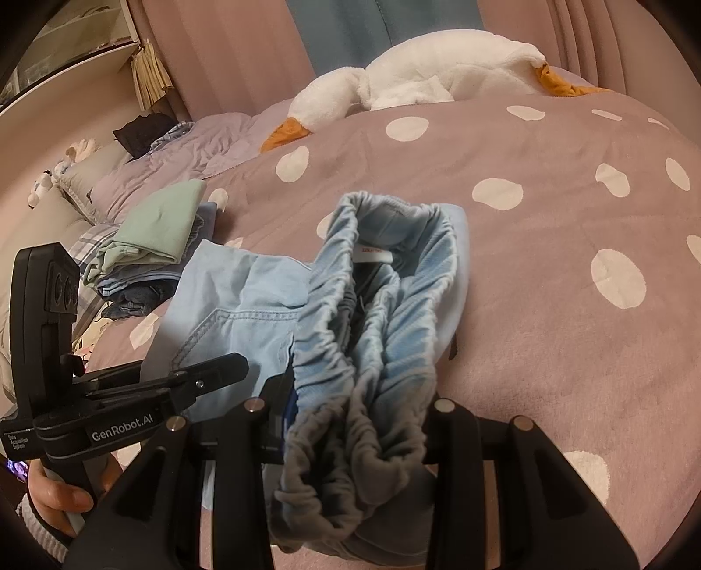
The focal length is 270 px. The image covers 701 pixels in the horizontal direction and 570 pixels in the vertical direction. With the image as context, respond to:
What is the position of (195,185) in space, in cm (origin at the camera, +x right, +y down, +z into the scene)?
(-25.9, -16.7, 37.1)

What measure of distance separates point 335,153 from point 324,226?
0.136 m

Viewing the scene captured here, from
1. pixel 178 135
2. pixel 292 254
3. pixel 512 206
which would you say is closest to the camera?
pixel 512 206

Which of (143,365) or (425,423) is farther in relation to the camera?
(143,365)

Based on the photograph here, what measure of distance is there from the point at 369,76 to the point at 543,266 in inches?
24.49

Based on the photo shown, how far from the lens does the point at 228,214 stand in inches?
18.45

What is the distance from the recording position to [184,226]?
33.7cm

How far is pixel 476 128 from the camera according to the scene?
0.310 m

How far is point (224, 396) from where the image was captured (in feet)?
0.508

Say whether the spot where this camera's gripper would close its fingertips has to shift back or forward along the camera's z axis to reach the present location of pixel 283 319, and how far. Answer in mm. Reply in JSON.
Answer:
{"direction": "forward", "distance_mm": 44}

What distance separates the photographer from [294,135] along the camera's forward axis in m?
0.555

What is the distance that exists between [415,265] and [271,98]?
1351 millimetres

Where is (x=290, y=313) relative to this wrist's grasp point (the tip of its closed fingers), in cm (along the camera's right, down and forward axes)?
(-4.1, -1.9, 4.4)

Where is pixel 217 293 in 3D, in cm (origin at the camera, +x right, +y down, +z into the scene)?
(-10.1, 0.5, 18.5)

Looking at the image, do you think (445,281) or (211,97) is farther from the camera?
(211,97)

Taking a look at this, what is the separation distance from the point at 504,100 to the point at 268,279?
1.536 ft

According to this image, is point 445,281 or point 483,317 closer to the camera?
point 445,281

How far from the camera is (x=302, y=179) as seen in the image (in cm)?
41.1

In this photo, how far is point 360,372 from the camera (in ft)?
0.277

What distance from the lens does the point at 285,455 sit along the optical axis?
0.211 ft

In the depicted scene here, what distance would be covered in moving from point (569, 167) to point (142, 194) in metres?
1.069

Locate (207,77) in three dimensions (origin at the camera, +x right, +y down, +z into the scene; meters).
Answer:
(-0.766, -1.109, 0.949)

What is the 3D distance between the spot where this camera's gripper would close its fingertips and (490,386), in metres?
0.096

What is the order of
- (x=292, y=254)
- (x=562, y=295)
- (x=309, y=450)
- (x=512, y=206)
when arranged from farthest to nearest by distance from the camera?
(x=292, y=254), (x=512, y=206), (x=562, y=295), (x=309, y=450)

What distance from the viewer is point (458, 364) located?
17.0 centimetres

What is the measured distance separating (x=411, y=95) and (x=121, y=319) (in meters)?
0.679

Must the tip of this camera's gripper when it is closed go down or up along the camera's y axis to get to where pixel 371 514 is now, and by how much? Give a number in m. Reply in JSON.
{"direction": "down", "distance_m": 0.033}
